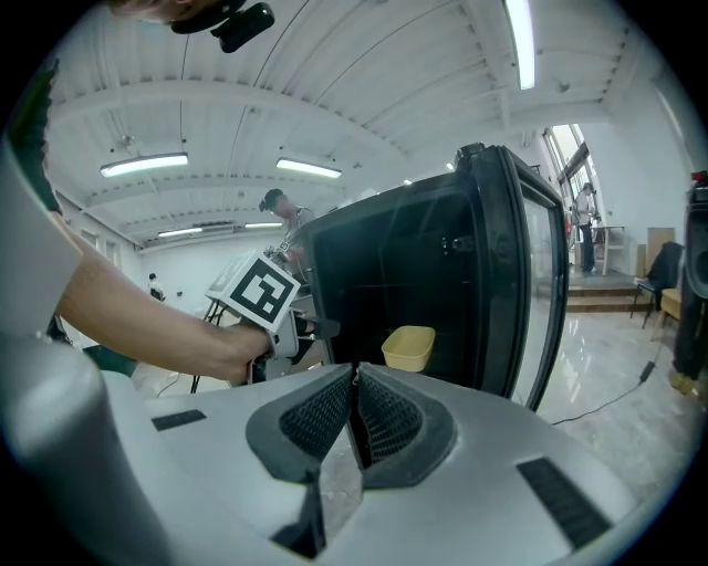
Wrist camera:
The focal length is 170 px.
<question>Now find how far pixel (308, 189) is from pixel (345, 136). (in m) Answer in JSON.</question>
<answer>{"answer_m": 1.77}</answer>
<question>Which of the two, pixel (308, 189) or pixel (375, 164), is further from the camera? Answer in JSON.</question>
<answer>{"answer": "pixel (308, 189)"}</answer>
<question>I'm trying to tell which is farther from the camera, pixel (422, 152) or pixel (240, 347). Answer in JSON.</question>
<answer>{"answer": "pixel (422, 152)"}</answer>
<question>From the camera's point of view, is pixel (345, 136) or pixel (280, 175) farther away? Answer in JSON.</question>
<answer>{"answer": "pixel (280, 175)"}</answer>
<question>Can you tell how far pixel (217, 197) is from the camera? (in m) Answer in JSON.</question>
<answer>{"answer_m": 2.83}</answer>
